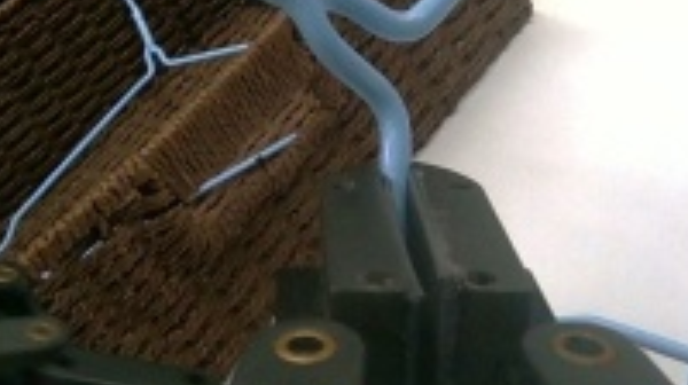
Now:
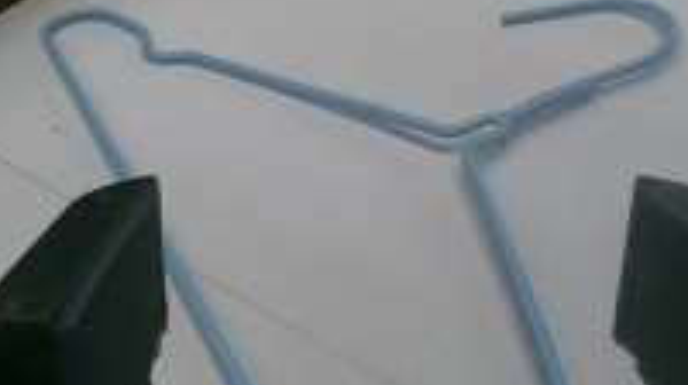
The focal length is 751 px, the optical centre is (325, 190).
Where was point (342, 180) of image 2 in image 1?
out of view
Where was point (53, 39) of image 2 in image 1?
hidden
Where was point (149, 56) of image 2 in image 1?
hidden
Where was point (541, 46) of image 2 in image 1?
out of view
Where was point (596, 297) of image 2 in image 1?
out of view
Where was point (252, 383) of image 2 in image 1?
out of view
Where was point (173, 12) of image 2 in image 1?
[535, 246]
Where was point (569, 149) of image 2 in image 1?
out of view
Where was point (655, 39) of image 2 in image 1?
out of view
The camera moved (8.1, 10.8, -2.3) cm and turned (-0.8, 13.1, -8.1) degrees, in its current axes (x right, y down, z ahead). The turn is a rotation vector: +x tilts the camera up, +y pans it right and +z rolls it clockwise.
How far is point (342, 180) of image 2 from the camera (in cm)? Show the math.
Same point in image 1: out of view, so can't triangulate
Estimated depth ≈ 24.7 cm
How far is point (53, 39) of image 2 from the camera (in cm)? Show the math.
Same point in image 1: hidden, so can't triangulate
Estimated depth ≈ 34.5 cm
